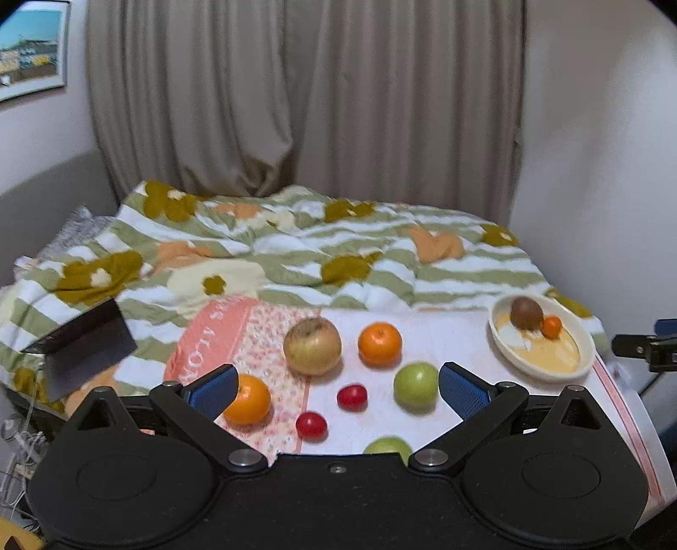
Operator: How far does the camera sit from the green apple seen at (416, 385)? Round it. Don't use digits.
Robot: Thirty-three centimetres
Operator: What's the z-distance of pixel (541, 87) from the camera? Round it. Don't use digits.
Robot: Ninety-three centimetres
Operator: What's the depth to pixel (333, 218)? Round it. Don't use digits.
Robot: One hundred twenty-three centimetres
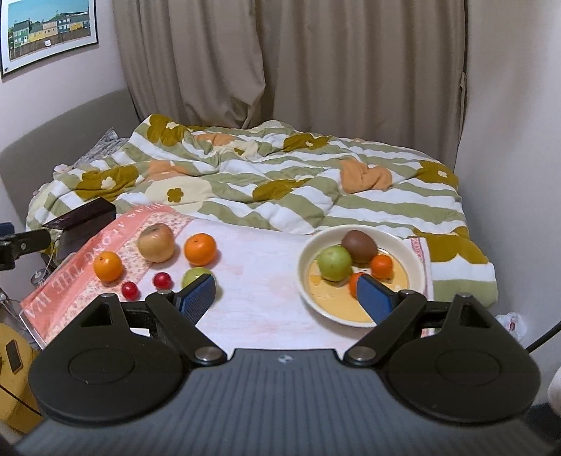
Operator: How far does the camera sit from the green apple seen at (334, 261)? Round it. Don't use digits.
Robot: Thirty-seven centimetres
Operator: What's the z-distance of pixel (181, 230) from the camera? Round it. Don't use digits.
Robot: Fifty-one centimetres
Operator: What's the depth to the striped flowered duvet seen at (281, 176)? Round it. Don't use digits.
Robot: One hundred two centimetres
